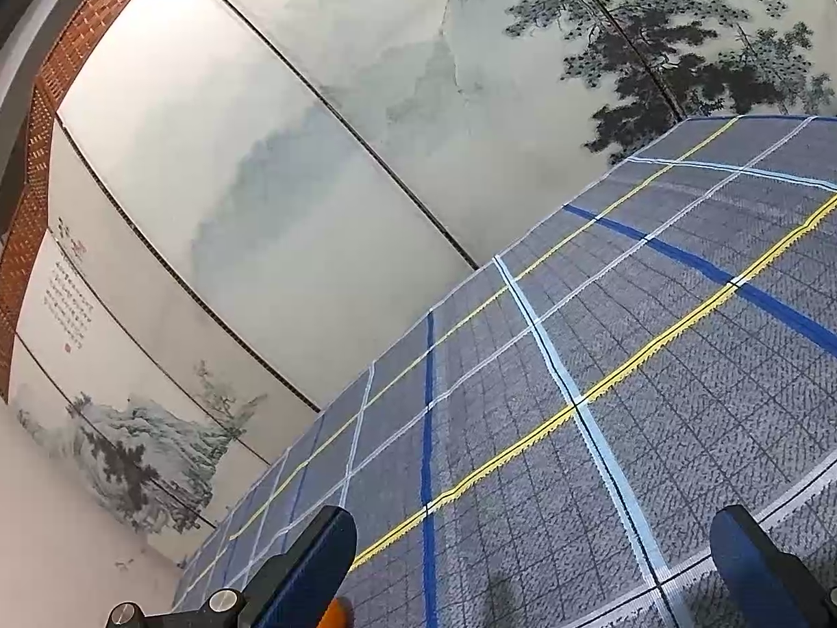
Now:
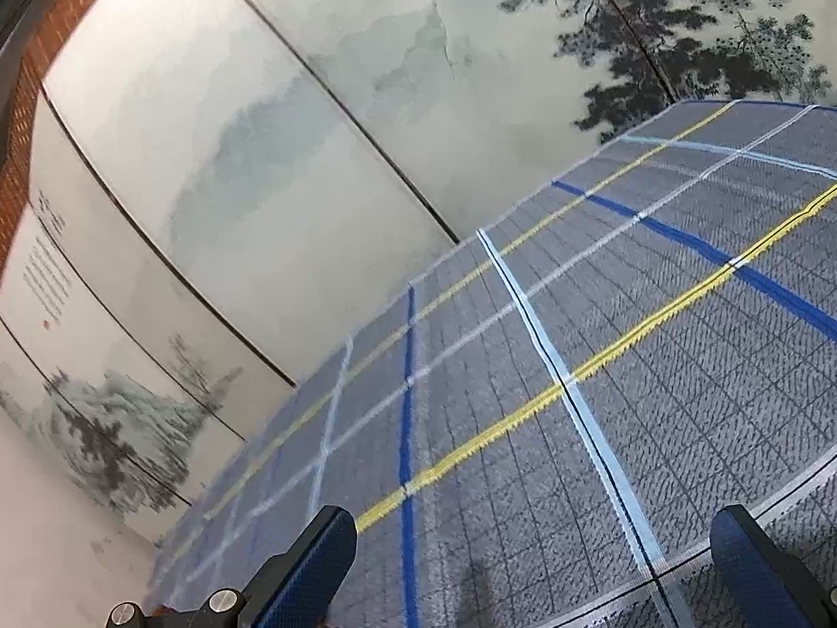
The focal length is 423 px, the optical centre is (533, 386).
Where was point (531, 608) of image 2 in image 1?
[543, 616]
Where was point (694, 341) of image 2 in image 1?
[697, 360]
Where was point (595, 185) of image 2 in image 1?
[605, 209]
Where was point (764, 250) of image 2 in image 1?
[764, 268]
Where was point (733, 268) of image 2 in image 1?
[735, 286]
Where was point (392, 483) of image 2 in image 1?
[415, 503]
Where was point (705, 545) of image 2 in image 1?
[706, 553]
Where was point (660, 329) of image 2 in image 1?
[666, 349]
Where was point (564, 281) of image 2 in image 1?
[575, 305]
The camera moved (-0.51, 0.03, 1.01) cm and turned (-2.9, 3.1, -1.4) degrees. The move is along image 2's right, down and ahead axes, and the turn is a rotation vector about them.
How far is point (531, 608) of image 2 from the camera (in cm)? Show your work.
In image 1: (543, 616)
Lens distortion: too large to triangulate
Depth ≈ 13.1 cm
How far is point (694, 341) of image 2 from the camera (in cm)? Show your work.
In image 1: (697, 360)
Lens distortion: too large to triangulate
Depth ≈ 17.0 cm
